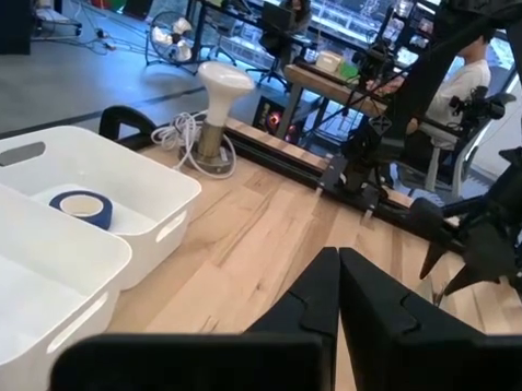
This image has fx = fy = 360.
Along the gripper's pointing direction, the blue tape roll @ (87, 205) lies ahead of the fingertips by 27.9 centimetres.
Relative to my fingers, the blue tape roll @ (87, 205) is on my left.
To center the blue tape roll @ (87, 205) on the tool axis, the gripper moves 26.2 centimetres to the left and 8.8 centimetres down.
